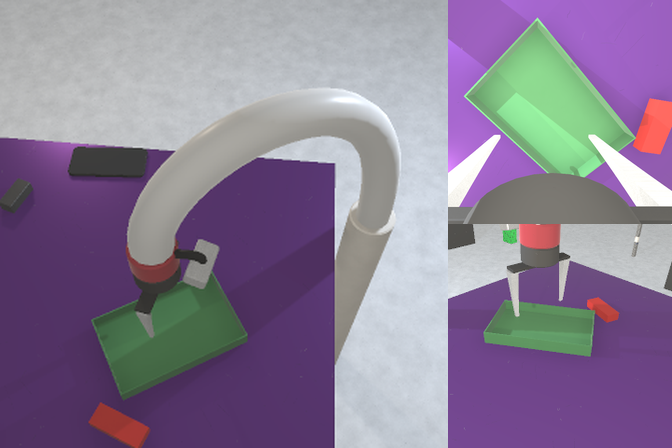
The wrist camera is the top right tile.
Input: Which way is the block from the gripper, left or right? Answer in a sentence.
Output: It's right for the block.
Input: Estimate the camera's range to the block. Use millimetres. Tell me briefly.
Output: Approximately 211 mm.
